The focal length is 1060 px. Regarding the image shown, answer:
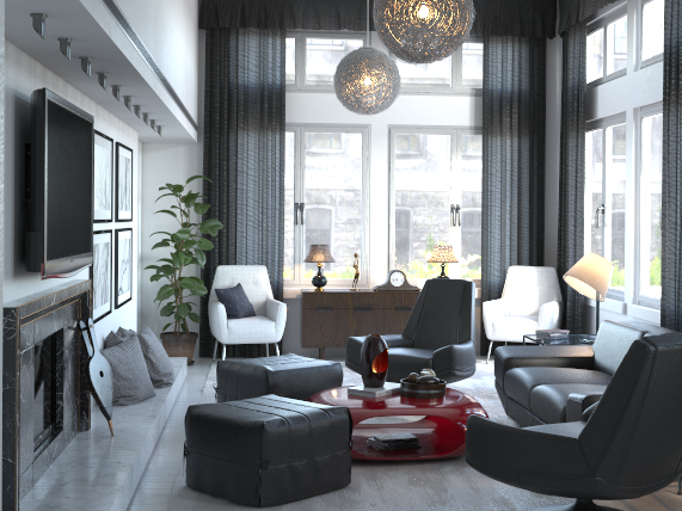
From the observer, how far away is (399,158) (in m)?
9.56

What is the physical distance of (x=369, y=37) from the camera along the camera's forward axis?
373 inches

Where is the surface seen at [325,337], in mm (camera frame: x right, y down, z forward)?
(-130, 695, 9050)

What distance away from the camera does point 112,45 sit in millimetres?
4028

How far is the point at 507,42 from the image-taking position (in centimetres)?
944

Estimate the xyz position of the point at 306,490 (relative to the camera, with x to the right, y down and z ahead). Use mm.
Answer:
(-151, 1031, 4698)

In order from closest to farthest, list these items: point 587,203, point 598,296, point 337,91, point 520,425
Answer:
point 520,425 → point 598,296 → point 337,91 → point 587,203

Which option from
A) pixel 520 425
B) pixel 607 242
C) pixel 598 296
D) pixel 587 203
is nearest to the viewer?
pixel 520 425

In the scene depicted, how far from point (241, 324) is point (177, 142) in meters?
1.79

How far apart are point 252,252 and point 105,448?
4395 mm

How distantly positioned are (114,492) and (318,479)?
939 millimetres

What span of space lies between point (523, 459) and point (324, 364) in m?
2.45

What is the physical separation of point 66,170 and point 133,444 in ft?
4.63

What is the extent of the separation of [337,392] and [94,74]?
2113 mm

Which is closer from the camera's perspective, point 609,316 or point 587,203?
point 609,316

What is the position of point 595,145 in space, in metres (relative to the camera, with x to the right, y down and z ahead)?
(2.18, -0.95, 8.95)

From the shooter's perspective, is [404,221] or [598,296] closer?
[598,296]

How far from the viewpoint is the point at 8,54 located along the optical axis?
397 cm

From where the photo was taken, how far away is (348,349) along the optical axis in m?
7.05

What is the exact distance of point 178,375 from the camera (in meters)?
7.39

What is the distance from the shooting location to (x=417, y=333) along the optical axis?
7363 mm

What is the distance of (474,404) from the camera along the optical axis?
553cm

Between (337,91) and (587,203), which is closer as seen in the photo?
(337,91)
